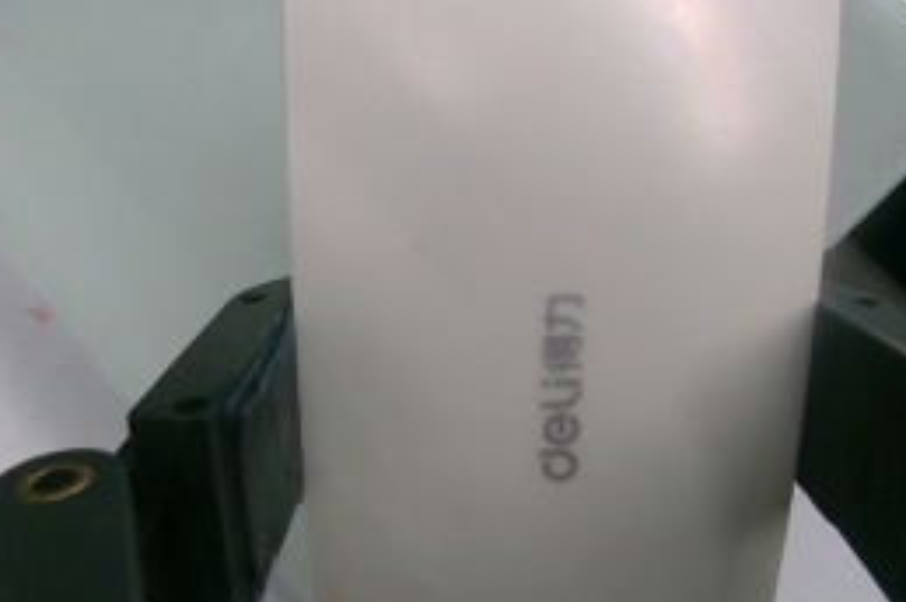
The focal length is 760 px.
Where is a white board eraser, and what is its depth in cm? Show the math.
Pixel: (557, 47)
Opposite edges: (299, 308), (809, 308)
Size in pixels = 809 − 299 = 510 px
Actual size ≈ 5.9 cm
Distance = focal length × actual size ÷ size in pixels = 760 × 5.9 ÷ 510 = 8.8 cm
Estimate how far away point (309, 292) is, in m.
0.086
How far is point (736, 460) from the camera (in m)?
0.091
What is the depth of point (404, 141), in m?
0.083
